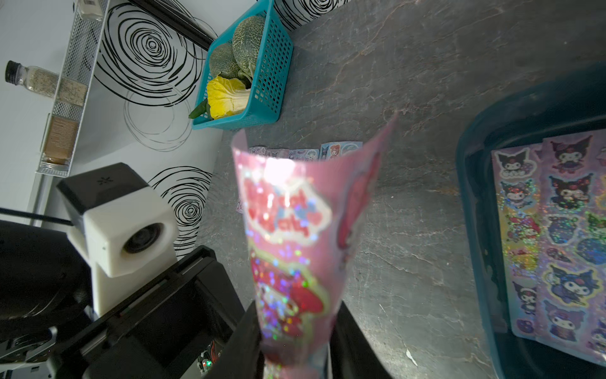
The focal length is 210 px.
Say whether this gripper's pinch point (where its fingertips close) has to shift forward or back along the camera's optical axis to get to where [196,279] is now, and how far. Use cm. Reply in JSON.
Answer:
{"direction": "forward", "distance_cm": 5.9}

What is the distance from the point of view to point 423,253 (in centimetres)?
26.3

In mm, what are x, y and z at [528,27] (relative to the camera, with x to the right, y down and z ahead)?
(253, -163, 230)

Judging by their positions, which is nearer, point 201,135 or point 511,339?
point 511,339

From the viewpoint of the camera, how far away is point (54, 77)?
46.3 centimetres

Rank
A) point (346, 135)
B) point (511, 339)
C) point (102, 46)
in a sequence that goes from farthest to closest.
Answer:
point (102, 46) → point (346, 135) → point (511, 339)

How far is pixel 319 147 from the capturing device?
0.416 meters

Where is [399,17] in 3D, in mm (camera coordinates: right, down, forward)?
(167, -259, 342)

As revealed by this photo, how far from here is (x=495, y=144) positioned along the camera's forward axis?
212 mm

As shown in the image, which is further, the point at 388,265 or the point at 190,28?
the point at 190,28

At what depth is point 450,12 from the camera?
28.9 cm

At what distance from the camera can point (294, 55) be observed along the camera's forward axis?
20.72 inches

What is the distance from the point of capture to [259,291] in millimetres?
65

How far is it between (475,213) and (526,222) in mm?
65

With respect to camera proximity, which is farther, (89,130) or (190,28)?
(190,28)

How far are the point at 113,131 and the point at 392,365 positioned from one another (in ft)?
2.718

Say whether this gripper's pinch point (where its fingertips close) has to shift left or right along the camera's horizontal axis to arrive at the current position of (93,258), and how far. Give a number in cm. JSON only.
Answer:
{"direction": "left", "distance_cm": 10.0}

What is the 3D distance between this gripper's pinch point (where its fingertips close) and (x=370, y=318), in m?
0.251

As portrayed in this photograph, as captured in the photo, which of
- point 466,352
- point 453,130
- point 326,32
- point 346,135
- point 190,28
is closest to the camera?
point 466,352

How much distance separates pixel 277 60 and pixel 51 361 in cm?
52.2

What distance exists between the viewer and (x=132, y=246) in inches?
4.20

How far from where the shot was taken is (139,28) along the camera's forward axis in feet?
2.033

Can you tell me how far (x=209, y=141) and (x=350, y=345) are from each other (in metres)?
0.834

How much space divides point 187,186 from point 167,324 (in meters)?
0.709

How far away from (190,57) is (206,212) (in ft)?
1.617

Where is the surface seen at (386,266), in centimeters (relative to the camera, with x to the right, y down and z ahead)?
(12.3, 9.9, 29.0)

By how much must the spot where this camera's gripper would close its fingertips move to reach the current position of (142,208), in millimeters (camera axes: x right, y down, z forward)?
(-76, -42, 8)
